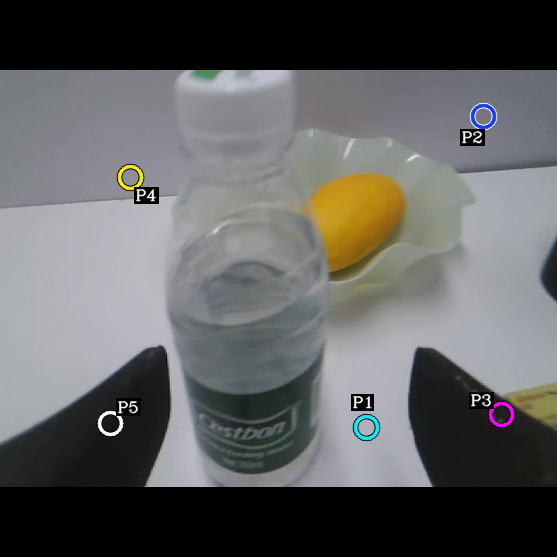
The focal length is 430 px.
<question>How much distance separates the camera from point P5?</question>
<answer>8.5 centimeters.</answer>
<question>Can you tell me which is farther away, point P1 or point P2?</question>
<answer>Point P2.</answer>
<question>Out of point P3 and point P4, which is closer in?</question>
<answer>Point P3.</answer>
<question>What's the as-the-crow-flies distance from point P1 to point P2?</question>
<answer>37.8 centimeters.</answer>
